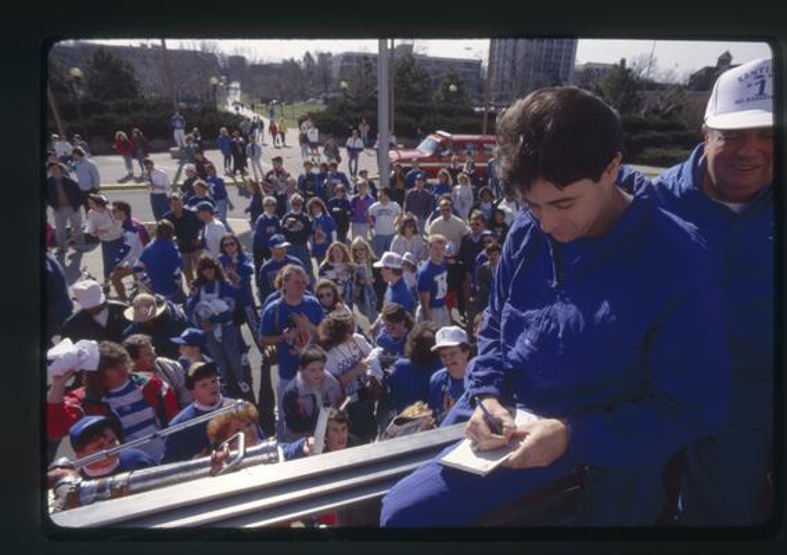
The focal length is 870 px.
Camera-to-small notepad at 484,457 range? Roughly is fine. Answer: 6 ft
I'd like the distance from the camera to the person holding paper at 581,333. Roughly is fine. Answer: 6 ft
Tell me if the person holding paper at 581,333 would slide into a 2.6 ft opening without touching the sides. Answer: Yes
